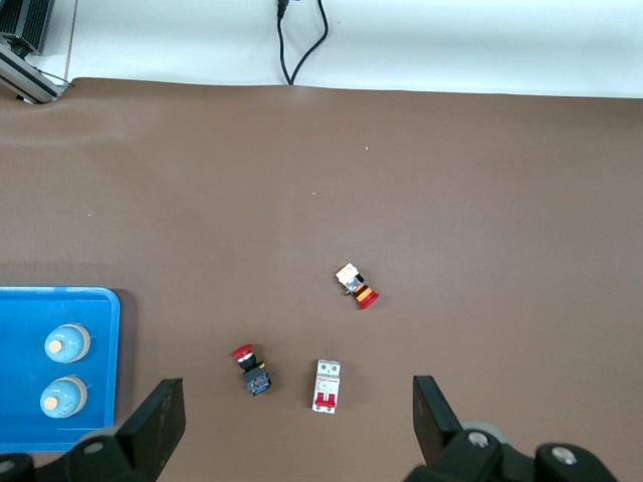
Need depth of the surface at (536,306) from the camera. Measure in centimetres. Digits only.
67
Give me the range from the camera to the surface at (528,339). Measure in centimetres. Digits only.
67
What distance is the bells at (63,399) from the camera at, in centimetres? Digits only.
62
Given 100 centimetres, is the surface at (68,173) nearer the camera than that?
Yes
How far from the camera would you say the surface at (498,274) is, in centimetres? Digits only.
68
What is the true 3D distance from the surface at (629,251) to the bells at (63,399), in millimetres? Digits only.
990
